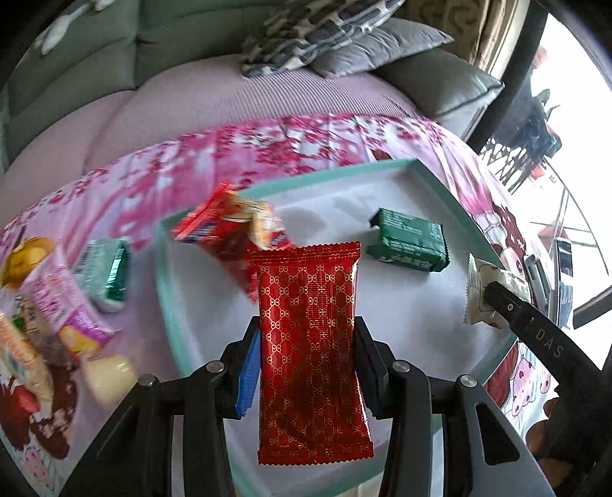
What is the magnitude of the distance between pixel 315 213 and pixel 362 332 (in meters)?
0.14

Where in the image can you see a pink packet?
[61,306]

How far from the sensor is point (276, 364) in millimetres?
103

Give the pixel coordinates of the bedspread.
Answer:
[268,145]

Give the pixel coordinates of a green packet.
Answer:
(407, 245)

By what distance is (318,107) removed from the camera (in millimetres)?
332

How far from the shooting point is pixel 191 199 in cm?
21.3

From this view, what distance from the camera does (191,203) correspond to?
0.21 metres

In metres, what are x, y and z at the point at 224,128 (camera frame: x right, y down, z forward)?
(-0.114, -0.191, 0.280)

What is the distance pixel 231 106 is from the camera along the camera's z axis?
1.019 feet

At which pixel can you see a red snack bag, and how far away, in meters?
(230, 229), 0.140 meters

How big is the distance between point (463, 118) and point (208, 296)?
0.70m

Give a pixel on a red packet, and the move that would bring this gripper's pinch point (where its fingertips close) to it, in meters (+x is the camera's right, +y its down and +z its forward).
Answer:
(312,352), offset (0.004, 0.007, -0.026)

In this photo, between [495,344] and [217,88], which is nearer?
[495,344]

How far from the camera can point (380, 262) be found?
0.20m

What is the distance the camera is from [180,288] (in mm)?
168

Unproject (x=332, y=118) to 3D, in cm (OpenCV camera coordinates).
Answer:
(4.3, -22.7, 31.7)

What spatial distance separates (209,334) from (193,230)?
2.97 inches

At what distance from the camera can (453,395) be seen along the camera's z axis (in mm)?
64

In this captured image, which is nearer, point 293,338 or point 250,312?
point 293,338

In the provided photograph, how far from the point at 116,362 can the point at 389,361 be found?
0.18 metres

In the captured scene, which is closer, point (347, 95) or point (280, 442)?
point (280, 442)

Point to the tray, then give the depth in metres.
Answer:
(168, 306), 0.138 metres
